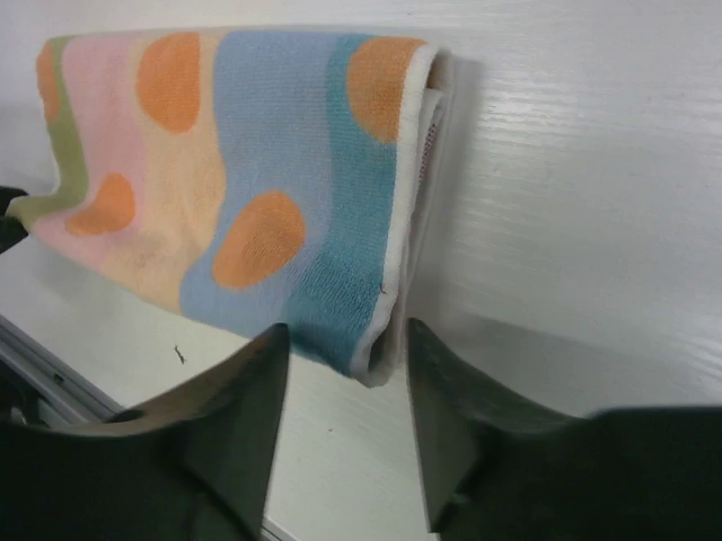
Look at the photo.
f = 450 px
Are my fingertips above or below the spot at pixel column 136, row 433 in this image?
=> above
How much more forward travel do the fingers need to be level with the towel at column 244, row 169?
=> 6.7 cm
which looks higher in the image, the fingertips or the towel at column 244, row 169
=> the towel at column 244, row 169
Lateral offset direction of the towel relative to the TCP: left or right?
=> left
